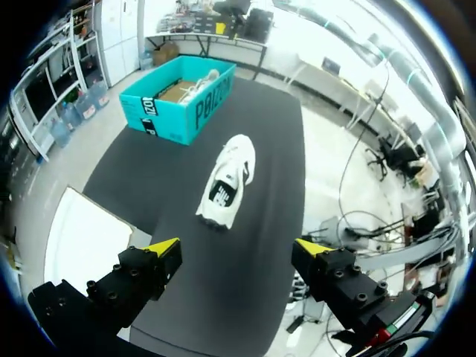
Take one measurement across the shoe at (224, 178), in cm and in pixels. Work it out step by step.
Real size ≈ 8.2 cm
Endpoints: (210, 173), (243, 187)
Apparent size = sqrt((243 - 210)^2 + (187 - 173)^2) = 36 px
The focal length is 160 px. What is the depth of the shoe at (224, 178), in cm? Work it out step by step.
Depth = focal length * real size / apparent size = 160 * 8.2 / 36 = 36.4 cm
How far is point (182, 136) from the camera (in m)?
0.443
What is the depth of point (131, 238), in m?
0.242
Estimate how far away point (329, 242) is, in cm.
96.4
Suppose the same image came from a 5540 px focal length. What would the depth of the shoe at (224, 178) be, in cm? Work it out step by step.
Depth = focal length * real size / apparent size = 5540 * 8.2 / 36 = 1261.9 cm
